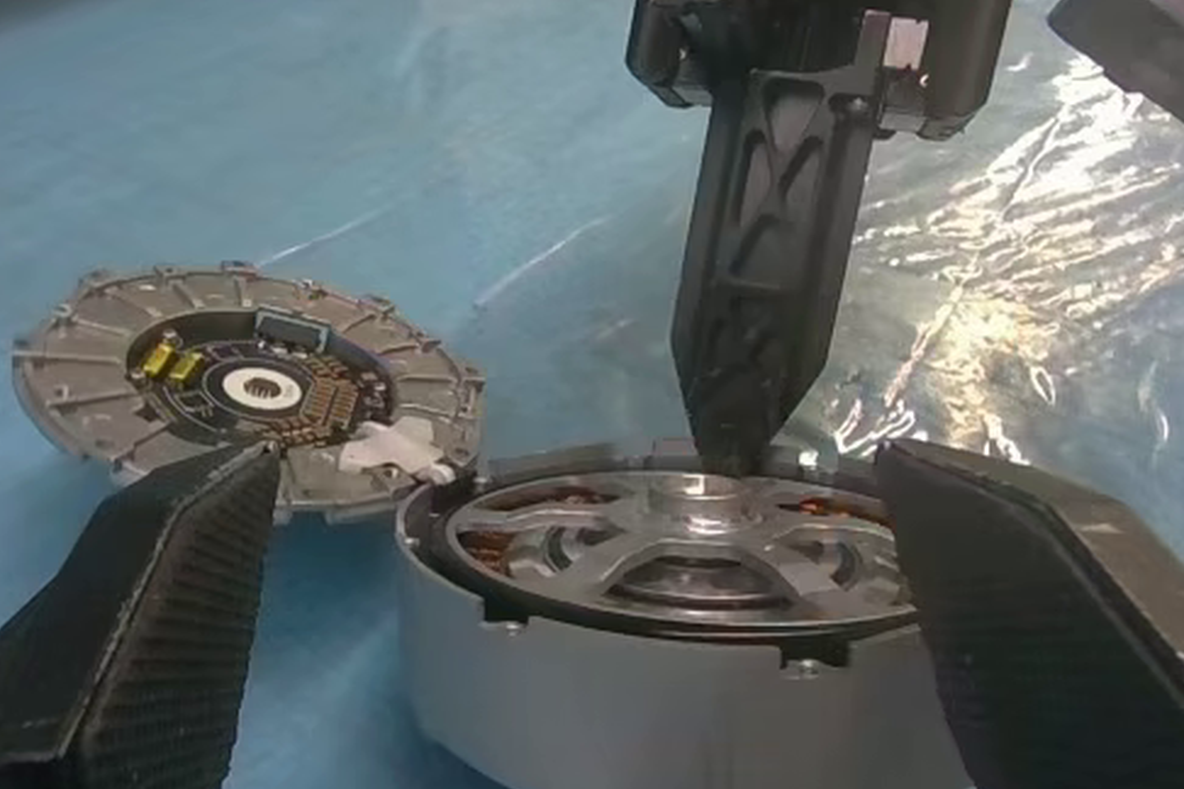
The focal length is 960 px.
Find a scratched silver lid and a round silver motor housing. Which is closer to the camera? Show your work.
Scratched silver lid: at (162, 366), depth: about 17.9 cm
Round silver motor housing: at (751, 741), depth: about 11.2 cm
Compare the depths: 11.2 < 17.9
Closer to the camera: round silver motor housing
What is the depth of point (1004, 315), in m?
0.264
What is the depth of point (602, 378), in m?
0.246
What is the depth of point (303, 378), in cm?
18.9
